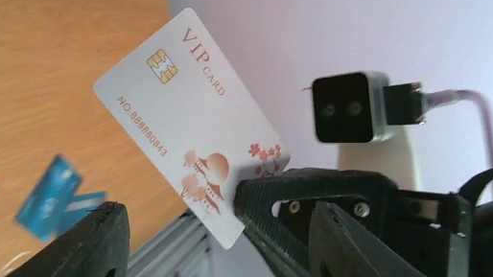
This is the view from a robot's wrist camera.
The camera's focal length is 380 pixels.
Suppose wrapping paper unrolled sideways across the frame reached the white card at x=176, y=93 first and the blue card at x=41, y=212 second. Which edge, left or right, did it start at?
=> Right
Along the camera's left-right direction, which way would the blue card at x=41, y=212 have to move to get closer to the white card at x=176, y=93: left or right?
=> Right
